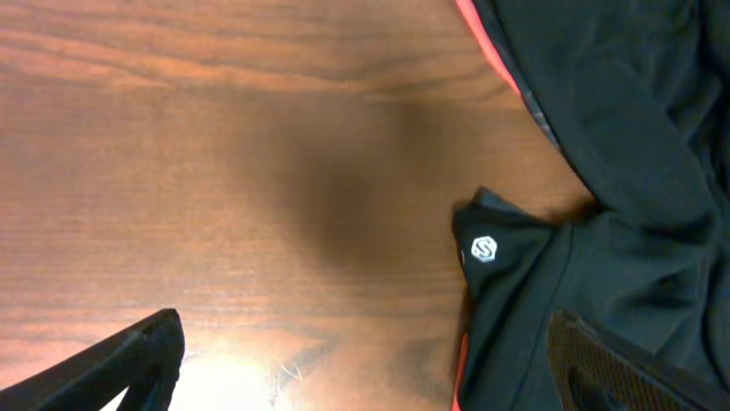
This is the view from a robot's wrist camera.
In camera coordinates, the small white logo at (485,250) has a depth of 10.5 in.
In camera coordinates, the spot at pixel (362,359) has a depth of 9.8 in.
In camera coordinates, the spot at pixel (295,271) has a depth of 9.9 in.
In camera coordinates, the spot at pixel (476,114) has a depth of 12.0 in.
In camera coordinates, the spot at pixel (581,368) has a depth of 3.2 in.
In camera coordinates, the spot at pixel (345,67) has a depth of 11.5 in.
